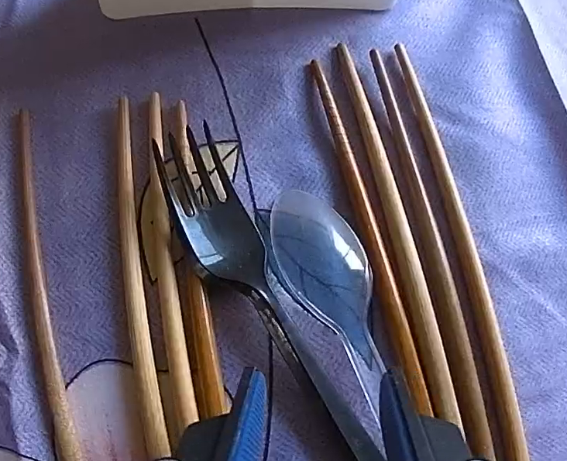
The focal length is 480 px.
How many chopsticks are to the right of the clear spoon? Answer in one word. Four
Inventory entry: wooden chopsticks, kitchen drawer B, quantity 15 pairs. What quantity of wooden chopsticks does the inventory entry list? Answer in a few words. 15 pairs
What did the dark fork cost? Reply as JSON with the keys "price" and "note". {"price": null, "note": "The price can't be told from the photo."}
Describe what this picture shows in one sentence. Wooden chopsticks lie on a purple patterned cloth on either side of a dark fork and a clear spoon, with gripper tips showing at the bottom edge.
camera distance: the fork seen at (217, 232) less than the point at (225, 33)? Yes.
what is distance between the fork seen at (217, 232) and the point at (224, 411) They're about 5.7 centimetres apart.
How much farther from the camera is the point at (190, 1) than the point at (473, 380)? The point at (190, 1) is 3.3 centimetres farther back.
